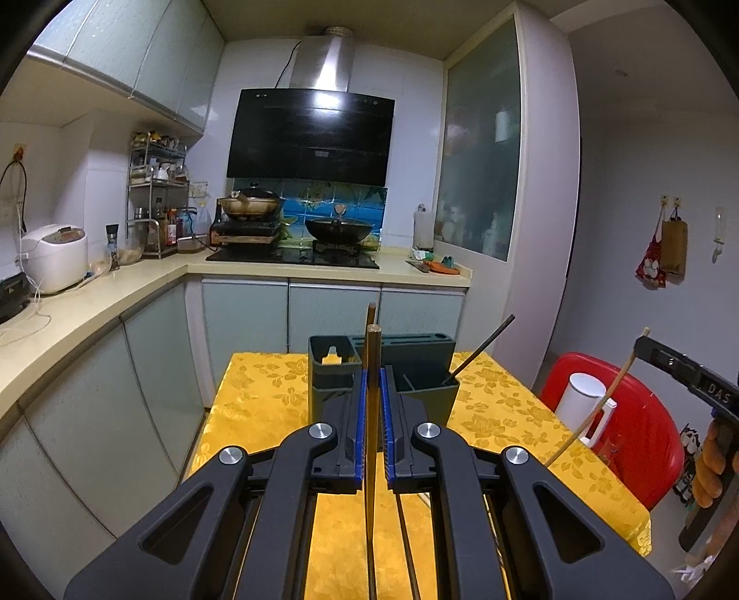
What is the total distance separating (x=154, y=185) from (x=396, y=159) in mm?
1301

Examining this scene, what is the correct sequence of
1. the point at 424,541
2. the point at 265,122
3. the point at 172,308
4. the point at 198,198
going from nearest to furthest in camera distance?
the point at 424,541
the point at 172,308
the point at 265,122
the point at 198,198

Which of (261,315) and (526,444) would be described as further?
(261,315)

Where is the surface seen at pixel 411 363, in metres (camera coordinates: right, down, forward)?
(0.062, 0.081, 0.400)

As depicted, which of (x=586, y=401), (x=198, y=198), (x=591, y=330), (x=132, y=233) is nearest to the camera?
(x=586, y=401)

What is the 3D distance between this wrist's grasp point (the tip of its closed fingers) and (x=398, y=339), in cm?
27.1

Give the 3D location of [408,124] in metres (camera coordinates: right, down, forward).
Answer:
(0.232, -1.072, 1.425)

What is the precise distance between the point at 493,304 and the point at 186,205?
1.650m

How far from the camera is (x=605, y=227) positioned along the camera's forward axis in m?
1.554

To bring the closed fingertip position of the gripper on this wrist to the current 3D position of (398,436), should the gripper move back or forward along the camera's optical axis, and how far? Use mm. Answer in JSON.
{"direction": "back", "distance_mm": 56}

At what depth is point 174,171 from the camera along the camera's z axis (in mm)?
1094

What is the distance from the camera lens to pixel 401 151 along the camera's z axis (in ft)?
4.834

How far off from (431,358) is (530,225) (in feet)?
2.474

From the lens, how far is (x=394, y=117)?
4.588 ft

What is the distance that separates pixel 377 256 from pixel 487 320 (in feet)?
2.214

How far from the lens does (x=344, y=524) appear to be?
0.265 metres

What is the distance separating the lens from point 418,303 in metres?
1.182

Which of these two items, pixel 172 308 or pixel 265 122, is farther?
pixel 265 122

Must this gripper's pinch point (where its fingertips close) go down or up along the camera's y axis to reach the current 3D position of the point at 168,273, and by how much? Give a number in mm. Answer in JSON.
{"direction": "up", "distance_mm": 153}

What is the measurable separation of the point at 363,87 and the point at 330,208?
786 mm

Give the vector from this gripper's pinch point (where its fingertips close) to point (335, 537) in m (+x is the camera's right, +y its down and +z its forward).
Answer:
(-0.038, 0.228, 0.115)

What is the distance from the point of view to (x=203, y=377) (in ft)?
3.730

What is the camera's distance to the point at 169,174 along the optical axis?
1043 millimetres

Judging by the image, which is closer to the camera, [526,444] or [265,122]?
[526,444]

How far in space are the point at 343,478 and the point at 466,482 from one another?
1.16 inches

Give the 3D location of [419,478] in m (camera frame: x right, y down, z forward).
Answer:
(0.013, 0.042, 0.060)

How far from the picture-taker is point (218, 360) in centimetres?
112.1
